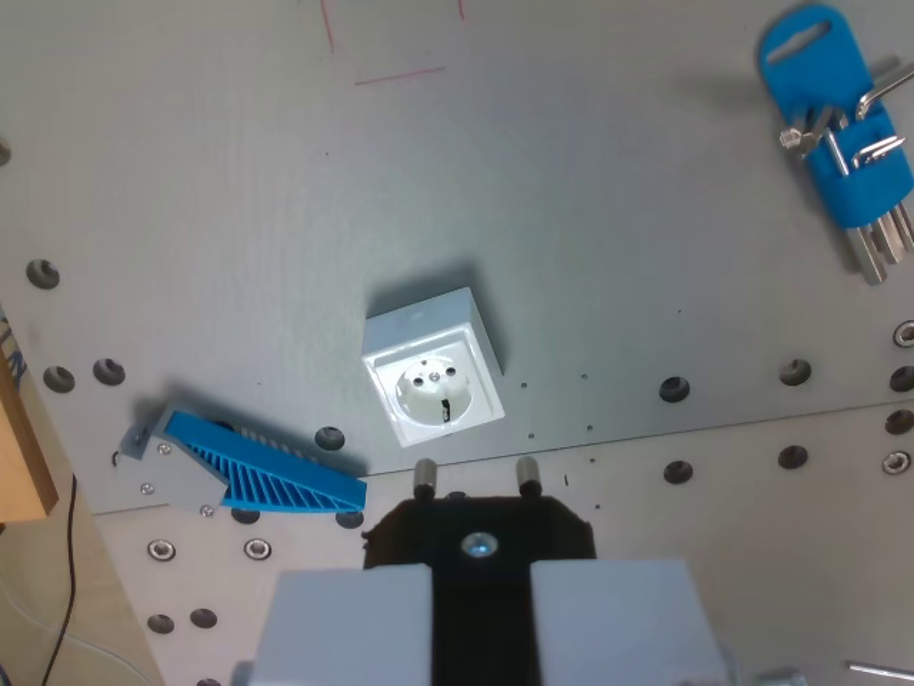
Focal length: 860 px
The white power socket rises 0.050 metres from the work surface.
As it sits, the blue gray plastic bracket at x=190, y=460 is 0.041 metres tall.
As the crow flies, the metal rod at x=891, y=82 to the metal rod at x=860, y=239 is 0.079 metres.
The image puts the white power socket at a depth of 0.462 metres.
